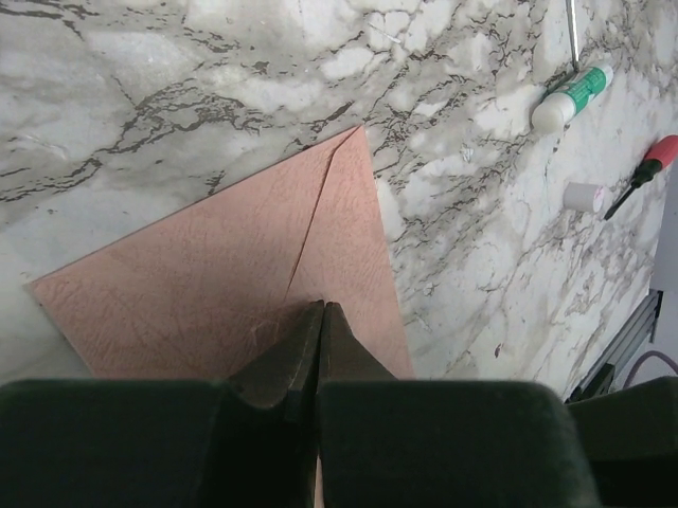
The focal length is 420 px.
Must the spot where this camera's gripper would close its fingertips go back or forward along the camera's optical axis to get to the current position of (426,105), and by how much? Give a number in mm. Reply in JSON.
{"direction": "forward", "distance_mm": 24}

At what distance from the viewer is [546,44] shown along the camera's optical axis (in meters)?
0.234

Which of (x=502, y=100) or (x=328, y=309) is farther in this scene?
(x=502, y=100)

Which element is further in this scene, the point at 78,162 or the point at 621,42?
the point at 621,42

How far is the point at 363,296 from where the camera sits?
17.1 centimetres

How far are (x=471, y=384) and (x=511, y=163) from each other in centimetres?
22.7

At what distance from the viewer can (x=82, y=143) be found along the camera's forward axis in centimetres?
9.4

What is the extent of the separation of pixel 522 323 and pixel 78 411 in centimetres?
30.6

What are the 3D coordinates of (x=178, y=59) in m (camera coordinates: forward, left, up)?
(0.104, 0.042, 0.051)

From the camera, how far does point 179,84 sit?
10.6cm

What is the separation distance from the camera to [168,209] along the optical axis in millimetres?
110

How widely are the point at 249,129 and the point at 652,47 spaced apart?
423mm

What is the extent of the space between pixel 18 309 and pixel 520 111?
0.788ft

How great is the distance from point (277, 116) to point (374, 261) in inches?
2.78

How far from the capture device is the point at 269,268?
13.6 cm

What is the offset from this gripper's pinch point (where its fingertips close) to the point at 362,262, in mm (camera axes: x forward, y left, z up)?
(17, -15, 17)

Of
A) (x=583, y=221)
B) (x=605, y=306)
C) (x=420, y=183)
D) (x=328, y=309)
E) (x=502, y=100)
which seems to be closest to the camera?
(x=328, y=309)

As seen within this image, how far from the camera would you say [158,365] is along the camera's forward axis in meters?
0.116

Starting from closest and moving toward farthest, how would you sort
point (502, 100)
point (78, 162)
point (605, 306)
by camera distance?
point (78, 162) < point (502, 100) < point (605, 306)

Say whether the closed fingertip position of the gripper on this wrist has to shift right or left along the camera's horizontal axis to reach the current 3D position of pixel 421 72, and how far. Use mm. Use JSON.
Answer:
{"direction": "right", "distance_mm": 38}

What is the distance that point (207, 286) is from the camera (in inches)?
4.78

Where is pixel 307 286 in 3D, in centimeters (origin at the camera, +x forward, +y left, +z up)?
(14.8, 1.2, -1.0)

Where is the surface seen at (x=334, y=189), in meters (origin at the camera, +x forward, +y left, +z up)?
(0.148, 0.003, 0.025)

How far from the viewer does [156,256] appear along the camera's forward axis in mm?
110

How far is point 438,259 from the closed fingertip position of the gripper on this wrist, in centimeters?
7.9

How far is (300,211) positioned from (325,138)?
0.027m

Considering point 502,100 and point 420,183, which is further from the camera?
point 502,100
